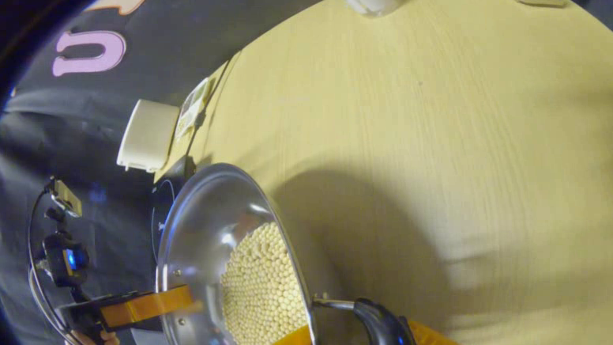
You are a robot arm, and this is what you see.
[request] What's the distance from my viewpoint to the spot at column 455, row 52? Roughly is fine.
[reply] 19 centimeters
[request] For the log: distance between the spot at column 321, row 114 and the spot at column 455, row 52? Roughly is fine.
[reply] 16 centimeters
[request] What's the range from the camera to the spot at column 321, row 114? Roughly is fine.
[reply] 29 centimeters
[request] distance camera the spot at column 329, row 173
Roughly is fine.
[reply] 25 centimeters
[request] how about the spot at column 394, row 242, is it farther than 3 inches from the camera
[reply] Yes
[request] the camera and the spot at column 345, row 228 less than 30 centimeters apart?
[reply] Yes
